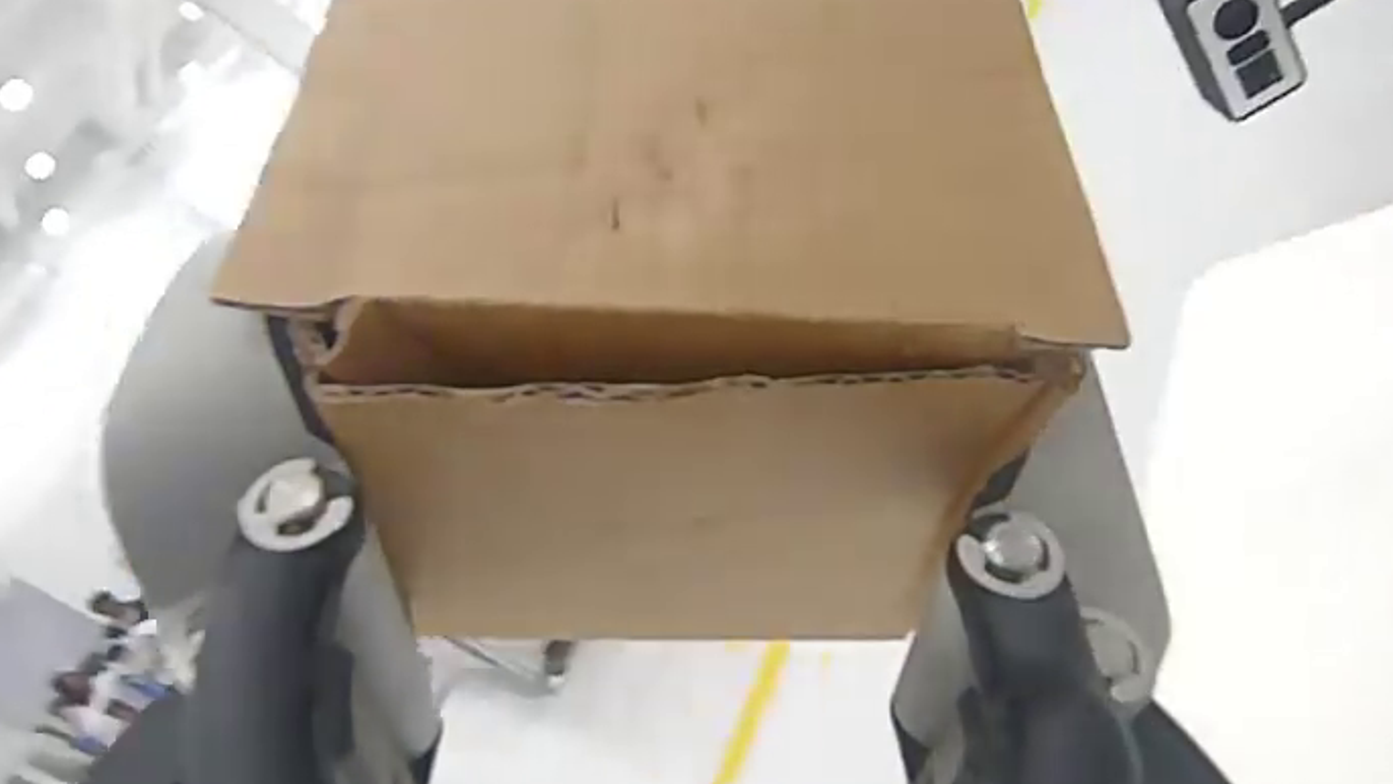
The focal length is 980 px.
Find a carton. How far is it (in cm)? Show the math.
Position in the image: (673, 240)
Opposite edges: (235, 238), (1104, 249)
Span in pixels = sqrt((1104 - 235)**2 + (249 - 238)**2) = 869 px
True span ~ 8.5 cm
Depth = focal length * true span / span in pixels = 980 * 8.5 / 869 = 9.6 cm
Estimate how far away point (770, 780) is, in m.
1.971
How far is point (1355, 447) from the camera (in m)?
0.589
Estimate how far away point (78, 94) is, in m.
6.376
